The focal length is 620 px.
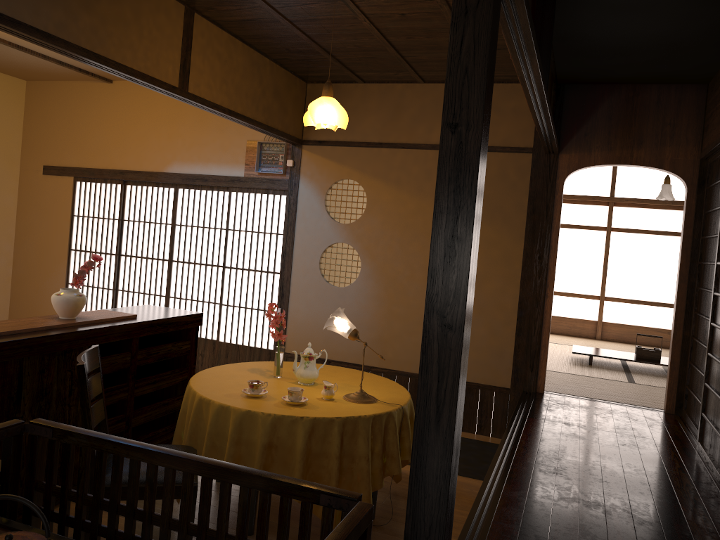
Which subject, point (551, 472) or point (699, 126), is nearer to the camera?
point (551, 472)

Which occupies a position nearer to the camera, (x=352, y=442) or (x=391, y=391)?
(x=352, y=442)

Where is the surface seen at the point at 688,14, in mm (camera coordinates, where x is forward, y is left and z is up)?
(3524, -1855, 1343)

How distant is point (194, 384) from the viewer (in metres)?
3.53

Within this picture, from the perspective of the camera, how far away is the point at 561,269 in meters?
13.1

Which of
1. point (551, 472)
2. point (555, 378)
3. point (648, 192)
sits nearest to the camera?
point (551, 472)

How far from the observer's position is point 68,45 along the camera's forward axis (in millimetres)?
3252

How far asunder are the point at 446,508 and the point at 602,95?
4384 mm

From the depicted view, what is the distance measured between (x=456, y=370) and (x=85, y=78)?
648cm

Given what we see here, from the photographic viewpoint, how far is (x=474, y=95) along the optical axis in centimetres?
154

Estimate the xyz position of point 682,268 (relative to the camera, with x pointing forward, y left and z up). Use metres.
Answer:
(4.87, -2.52, -0.13)

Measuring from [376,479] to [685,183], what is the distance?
11.2 feet

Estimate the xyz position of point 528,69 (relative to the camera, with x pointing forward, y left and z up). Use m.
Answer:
(2.87, -0.77, 0.84)

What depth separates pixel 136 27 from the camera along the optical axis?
372 cm

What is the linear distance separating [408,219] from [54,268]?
412cm

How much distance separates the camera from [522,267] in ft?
17.3

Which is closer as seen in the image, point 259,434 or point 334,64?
point 259,434

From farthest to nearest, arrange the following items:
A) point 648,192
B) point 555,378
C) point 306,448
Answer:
point 648,192, point 555,378, point 306,448

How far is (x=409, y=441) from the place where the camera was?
11.4 ft

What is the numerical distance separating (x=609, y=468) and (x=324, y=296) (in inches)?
121

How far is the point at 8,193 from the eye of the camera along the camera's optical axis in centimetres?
706

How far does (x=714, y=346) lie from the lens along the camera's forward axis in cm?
385

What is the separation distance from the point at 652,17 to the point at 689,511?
268cm
